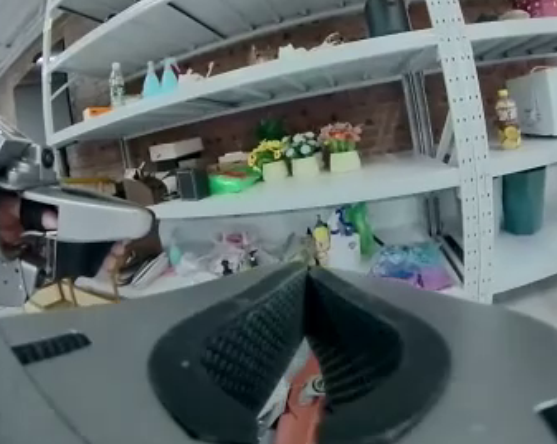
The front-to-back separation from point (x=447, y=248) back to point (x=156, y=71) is 35.4 cm.
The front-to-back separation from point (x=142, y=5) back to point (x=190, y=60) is 65.9 cm.
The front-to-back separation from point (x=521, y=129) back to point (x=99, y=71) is 57.3 cm.
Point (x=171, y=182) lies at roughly 111.6 cm from the camera.
